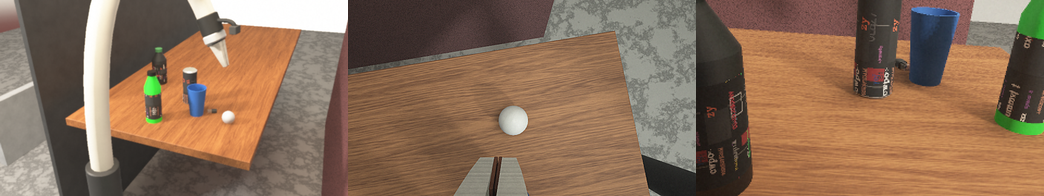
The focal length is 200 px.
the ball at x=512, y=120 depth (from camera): 26.3 cm
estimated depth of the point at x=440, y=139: 30.3 cm
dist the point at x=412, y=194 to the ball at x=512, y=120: 19.6 cm
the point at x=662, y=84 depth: 102.5 cm
